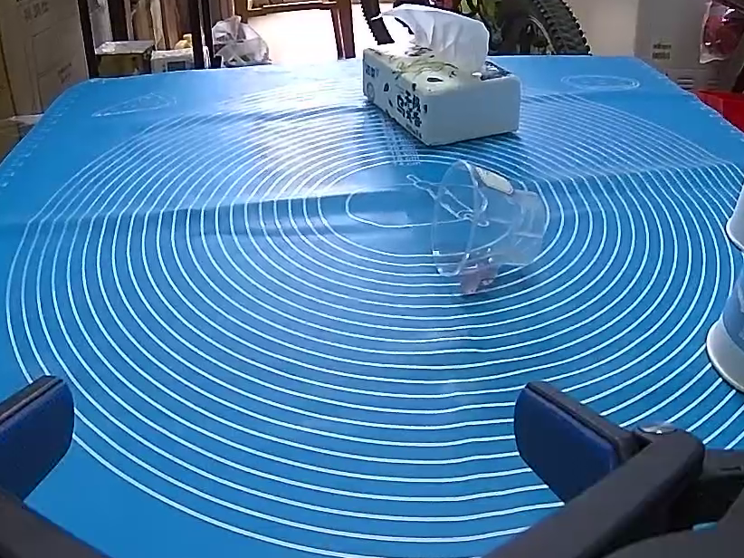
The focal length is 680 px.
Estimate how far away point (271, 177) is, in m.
0.504
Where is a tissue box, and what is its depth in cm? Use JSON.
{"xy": [440, 103], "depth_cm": 51.4}
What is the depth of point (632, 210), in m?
0.428
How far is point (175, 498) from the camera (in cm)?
25.4
